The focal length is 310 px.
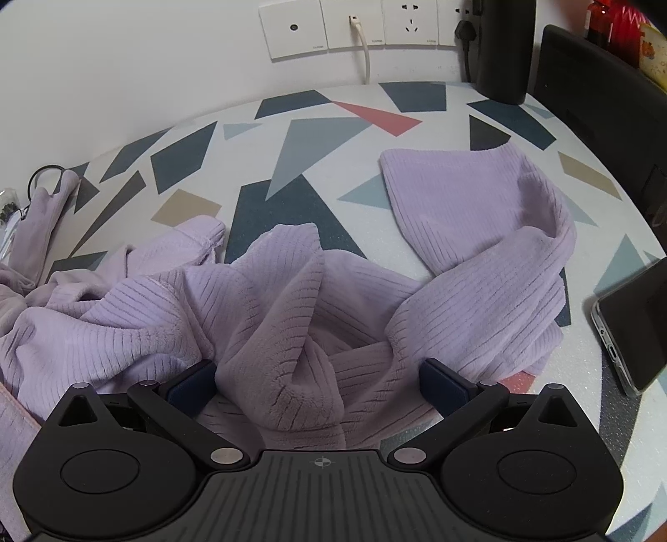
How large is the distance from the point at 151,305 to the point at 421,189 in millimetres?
223

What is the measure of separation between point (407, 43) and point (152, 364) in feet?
1.68

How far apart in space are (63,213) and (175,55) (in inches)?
12.08

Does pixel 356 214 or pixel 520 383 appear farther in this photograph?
pixel 356 214

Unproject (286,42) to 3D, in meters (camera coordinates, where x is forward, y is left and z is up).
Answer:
(0.355, 0.045, 0.364)

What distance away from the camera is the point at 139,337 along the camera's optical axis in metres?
0.12

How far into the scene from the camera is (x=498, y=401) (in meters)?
0.07

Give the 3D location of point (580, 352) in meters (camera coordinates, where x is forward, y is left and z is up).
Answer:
(0.152, -0.179, -0.043)

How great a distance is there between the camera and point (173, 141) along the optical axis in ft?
1.31

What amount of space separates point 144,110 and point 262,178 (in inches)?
13.03

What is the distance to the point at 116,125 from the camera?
0.42 metres

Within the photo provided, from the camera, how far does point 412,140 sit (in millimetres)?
301

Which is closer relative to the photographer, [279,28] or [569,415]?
[569,415]

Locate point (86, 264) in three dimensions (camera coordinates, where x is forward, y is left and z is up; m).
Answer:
(0.282, 0.259, 0.028)

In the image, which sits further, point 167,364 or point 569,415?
point 167,364

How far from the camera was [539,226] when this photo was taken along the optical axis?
0.651 feet

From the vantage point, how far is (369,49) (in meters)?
0.37

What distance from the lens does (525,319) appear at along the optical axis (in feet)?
0.40

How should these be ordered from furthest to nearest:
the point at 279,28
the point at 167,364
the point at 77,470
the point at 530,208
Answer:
the point at 279,28
the point at 530,208
the point at 167,364
the point at 77,470

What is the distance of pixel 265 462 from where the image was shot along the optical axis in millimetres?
55

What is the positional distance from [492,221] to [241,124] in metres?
0.34

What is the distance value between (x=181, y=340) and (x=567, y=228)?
222mm

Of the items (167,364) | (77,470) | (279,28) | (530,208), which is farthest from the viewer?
(279,28)
